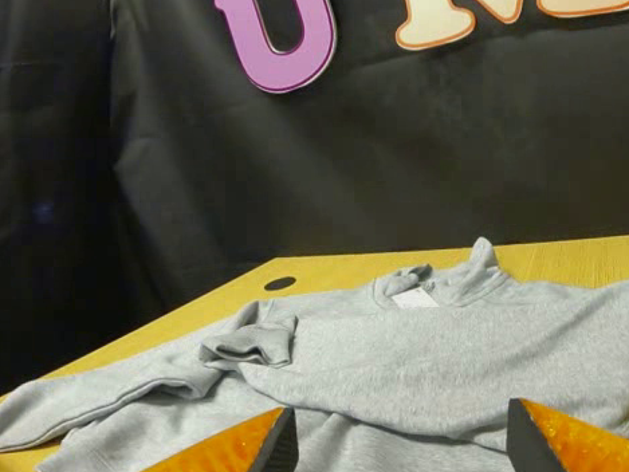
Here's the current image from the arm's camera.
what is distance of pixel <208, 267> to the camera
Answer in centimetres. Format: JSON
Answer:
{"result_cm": 97.2}
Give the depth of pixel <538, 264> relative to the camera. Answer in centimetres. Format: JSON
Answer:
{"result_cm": 47.8}
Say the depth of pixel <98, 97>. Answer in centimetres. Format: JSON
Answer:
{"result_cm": 96.0}
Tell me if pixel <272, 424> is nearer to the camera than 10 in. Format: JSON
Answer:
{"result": true}
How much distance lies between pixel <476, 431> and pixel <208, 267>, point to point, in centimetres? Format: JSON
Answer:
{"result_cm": 81.3}
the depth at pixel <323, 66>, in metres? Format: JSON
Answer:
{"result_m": 0.656}
